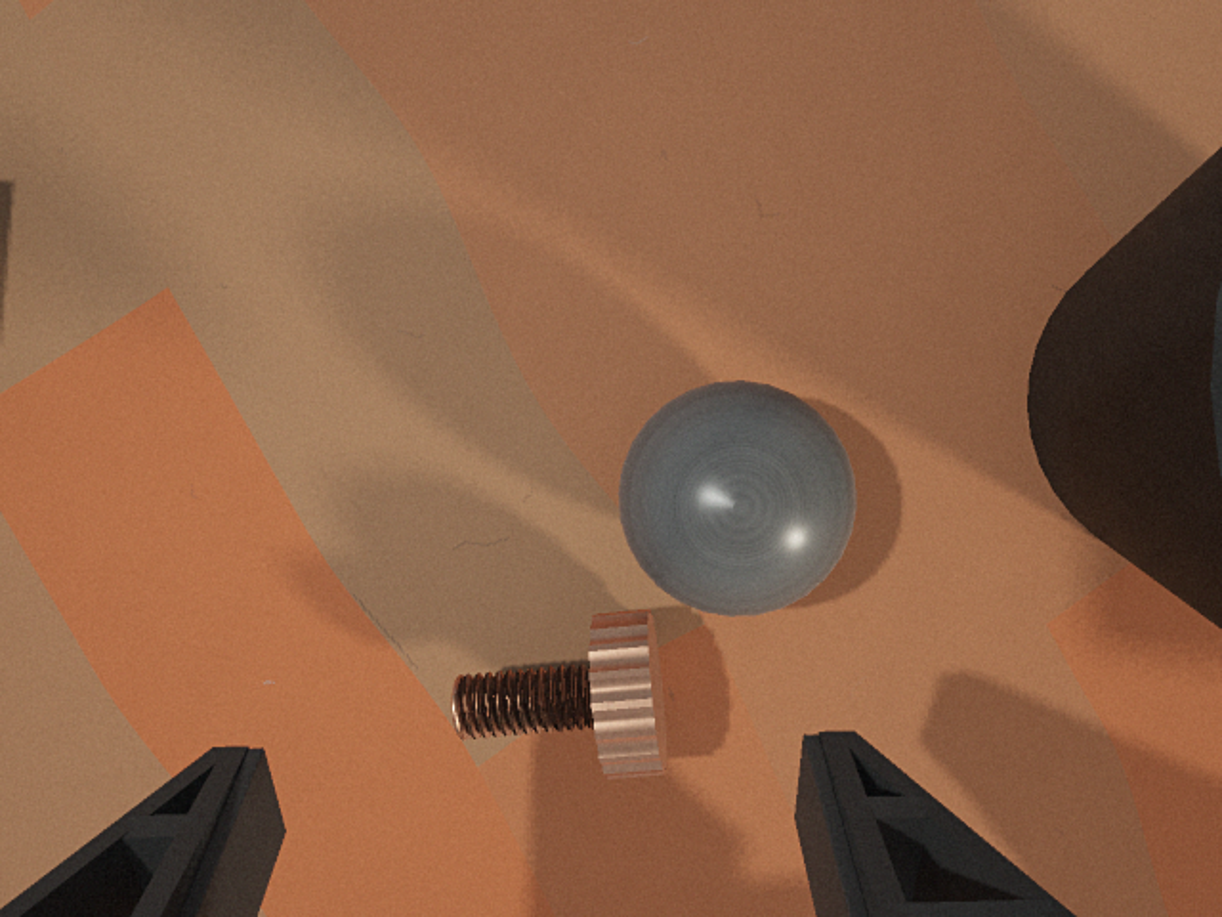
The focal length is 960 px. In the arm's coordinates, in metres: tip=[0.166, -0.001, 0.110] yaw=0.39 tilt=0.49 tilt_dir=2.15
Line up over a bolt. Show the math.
Bolt: pixel (571, 698)
Going straight down, the gripper lands at: (582, 685)
Gap right in the picture ≈ -0.002 m
Gap up in the picture ≈ -0.001 m
Picture right, in the arm's axes = (cos(yaw), sin(yaw)) = (cos(0.39), sin(0.39)) = (0.925, 0.380)
Picture up, in the arm's axes = (-sin(yaw), cos(yaw)) = (-0.380, 0.925)
Move = gap right * picture right + gap up * picture up = -0.002 * (0.925, 0.380) + (-0.001) * (-0.380, 0.925) = (-0.001, -0.002) m
Goal = tip + move = (0.166, -0.001) + (-0.001, -0.002) = (0.165, -0.003) m
Length of the move = sqrt((-0.001)^2 + (-0.002)^2) = 0.002 m
Lined up before moving (within 0.02 m)? 0.002 < 0.02, so yes
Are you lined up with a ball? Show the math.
Ball: pixel (737, 499)
Going straight down, the gripper lands at: (582, 685)
Gap right in the picture ≈ 0.027 m
Gap up in the picture ≈ 0.034 m
Picture right, in the arm's axes = (cos(yaw), sin(yaw)) = (cos(0.39), sin(0.39)) = (0.925, 0.380)
Picture up, in the arm's axes = (-sin(yaw), cos(yaw)) = (-0.380, 0.925)
Move = gap right * picture right + gap up * picture up = 0.027 * (0.925, 0.380) + 0.034 * (-0.380, 0.925) = (0.012, 0.042) m
Goal = tip + move = (0.166, -0.001) + (0.012, 0.042) = (0.178, 0.041) m
Length of the move = sqrt(0.012^2 + 0.042^2) = 0.044 m
Lined up (within 0.02 m)? 0.044 >= 0.02, so no
